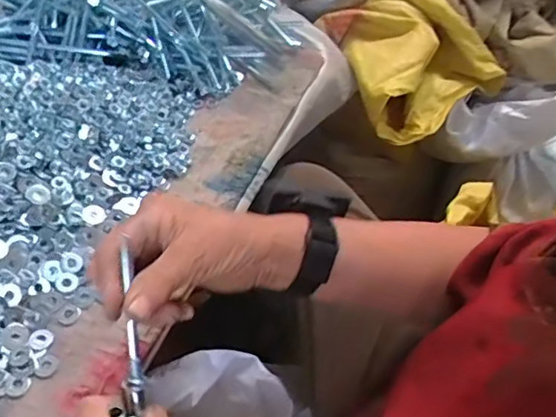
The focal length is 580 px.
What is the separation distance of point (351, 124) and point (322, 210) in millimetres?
429

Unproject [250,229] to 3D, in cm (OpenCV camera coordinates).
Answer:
(-2.0, 1.5, 40.9)

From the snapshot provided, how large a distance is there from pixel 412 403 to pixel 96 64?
49.0cm

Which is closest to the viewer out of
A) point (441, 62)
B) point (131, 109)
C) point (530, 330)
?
point (530, 330)

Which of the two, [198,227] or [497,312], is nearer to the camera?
[497,312]

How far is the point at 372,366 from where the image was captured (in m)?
0.54

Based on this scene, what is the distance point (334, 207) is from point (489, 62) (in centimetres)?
49.9

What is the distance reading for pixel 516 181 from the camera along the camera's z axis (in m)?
0.88

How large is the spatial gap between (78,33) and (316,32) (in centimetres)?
30.3

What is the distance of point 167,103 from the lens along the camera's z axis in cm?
65.0

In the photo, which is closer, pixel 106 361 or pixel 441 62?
pixel 106 361

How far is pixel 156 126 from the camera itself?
0.61m

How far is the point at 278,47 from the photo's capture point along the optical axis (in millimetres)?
717

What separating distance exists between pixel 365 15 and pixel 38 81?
0.45 meters

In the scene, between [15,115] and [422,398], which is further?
[15,115]

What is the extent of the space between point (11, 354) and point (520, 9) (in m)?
0.86

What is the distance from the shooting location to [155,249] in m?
0.39

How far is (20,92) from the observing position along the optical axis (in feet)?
1.85

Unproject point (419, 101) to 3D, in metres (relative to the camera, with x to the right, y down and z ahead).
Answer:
(0.198, -0.149, 0.802)

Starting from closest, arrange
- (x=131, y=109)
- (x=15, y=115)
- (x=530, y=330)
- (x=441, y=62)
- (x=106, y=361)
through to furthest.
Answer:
1. (x=530, y=330)
2. (x=106, y=361)
3. (x=15, y=115)
4. (x=131, y=109)
5. (x=441, y=62)

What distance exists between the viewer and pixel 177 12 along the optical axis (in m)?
0.69

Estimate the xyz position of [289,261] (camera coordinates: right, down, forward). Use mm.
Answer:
(8, 38, 421)

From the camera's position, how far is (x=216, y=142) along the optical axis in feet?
2.08
